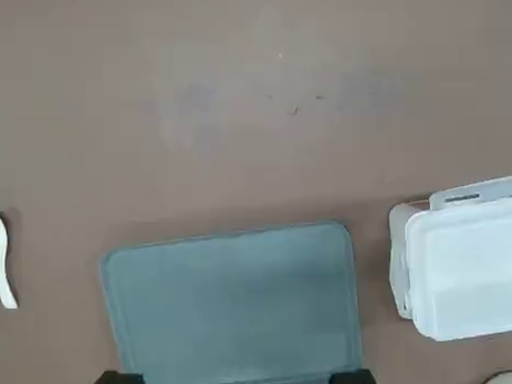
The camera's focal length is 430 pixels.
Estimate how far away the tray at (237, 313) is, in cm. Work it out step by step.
Physical size ~ 35.3 cm
Opposite edges: (113, 331), (356, 301)
Size in pixels = sqrt((356 - 113)**2 + (331 - 301)**2) = 245 px
Depth = focal length * physical size / size in pixels = 430 * 35.3 / 245 = 62.0 cm
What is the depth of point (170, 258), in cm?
59.6
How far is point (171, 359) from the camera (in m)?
0.63
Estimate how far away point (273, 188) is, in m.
0.58
